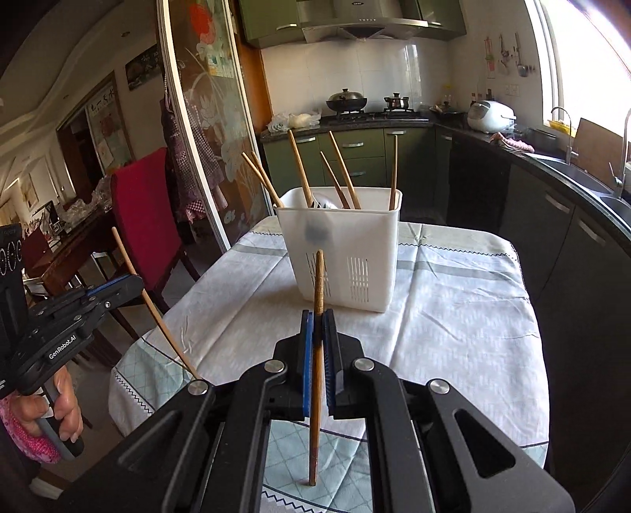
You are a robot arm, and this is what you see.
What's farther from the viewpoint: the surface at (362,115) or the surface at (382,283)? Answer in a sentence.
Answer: Comparing the surface at (382,283) and the surface at (362,115), the more distant object is the surface at (362,115).
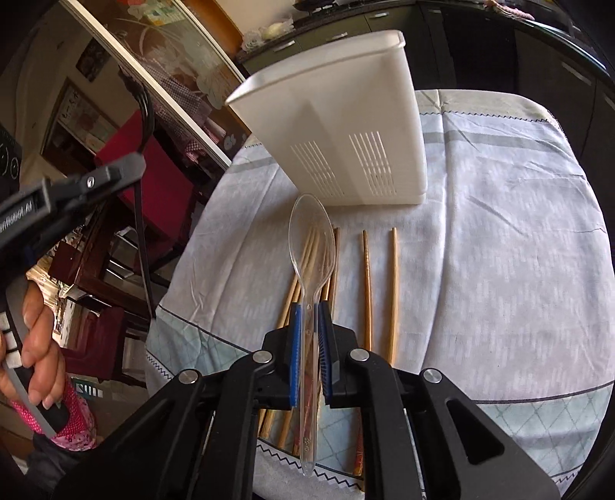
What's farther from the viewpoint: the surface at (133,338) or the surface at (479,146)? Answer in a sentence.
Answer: Comparing the surface at (479,146) and the surface at (133,338), the more distant object is the surface at (133,338).
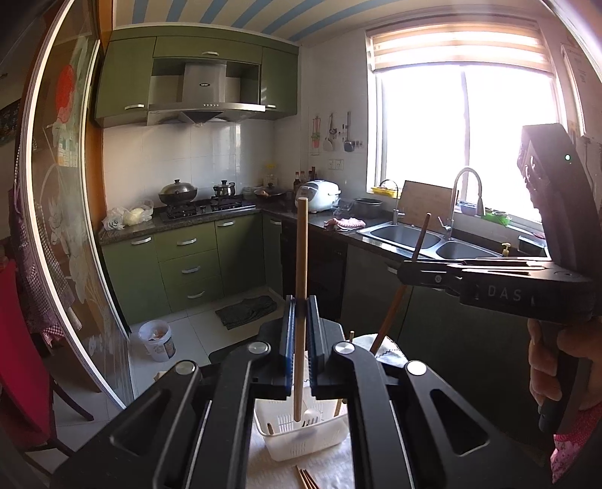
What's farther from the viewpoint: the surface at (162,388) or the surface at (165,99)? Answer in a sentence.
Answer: Comparing the surface at (165,99) and the surface at (162,388), the more distant object is the surface at (165,99).
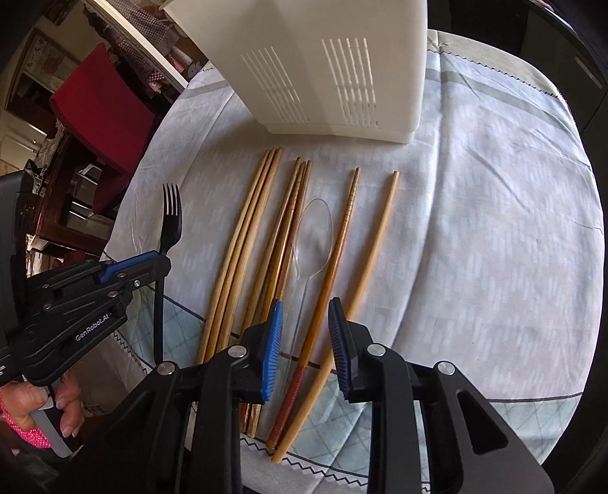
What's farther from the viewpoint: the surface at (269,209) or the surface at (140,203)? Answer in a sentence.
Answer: Comparing the surface at (140,203) and the surface at (269,209), the more distant object is the surface at (140,203).
